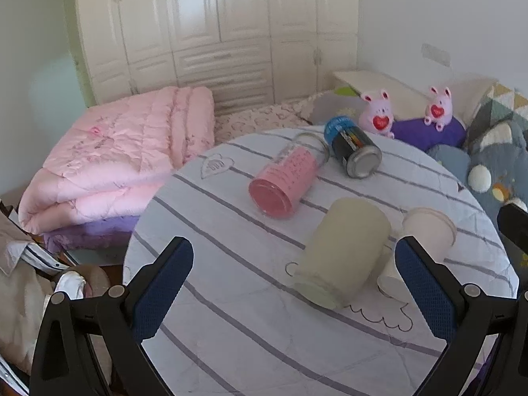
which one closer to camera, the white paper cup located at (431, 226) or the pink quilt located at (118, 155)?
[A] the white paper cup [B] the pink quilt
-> A
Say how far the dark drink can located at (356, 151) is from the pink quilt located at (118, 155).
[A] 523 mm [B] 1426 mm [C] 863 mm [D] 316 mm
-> C
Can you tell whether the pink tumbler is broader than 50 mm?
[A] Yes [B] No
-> A
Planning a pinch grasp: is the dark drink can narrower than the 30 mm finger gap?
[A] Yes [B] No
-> B
